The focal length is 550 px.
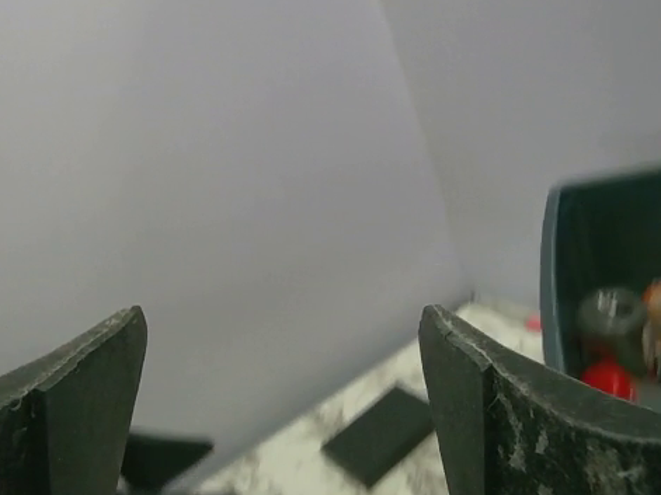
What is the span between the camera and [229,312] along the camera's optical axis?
84.8cm

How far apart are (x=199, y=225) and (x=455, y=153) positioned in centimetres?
43.6

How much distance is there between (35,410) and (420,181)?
942 millimetres

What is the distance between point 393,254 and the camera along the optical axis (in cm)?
98.9

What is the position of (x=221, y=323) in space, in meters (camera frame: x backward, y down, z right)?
(-0.843, 0.117, -0.170)

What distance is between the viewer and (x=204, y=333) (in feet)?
2.73

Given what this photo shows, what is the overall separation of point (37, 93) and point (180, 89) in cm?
18.3

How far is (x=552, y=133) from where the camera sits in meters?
0.74

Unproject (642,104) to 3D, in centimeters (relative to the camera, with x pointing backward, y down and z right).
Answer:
(-62.5, -16.0, 34.7)

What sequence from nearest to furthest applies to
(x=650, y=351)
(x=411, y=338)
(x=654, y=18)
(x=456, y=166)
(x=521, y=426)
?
1. (x=521, y=426)
2. (x=650, y=351)
3. (x=654, y=18)
4. (x=456, y=166)
5. (x=411, y=338)

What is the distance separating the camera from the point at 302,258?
35.35 inches

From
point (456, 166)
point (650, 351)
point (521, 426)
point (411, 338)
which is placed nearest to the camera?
point (521, 426)

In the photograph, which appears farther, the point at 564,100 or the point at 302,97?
the point at 302,97

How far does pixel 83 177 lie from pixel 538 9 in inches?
23.99

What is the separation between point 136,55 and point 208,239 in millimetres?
272

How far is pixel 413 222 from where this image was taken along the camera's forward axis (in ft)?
3.28

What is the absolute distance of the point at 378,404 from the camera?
82.4 centimetres

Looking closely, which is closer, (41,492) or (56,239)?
(41,492)

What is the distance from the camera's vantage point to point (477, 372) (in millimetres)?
99

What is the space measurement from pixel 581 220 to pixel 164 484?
0.46 metres

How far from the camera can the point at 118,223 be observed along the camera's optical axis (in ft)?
2.44

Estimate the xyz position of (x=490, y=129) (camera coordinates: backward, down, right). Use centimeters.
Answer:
(-83.3, -17.6, 23.8)

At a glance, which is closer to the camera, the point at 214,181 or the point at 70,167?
the point at 70,167
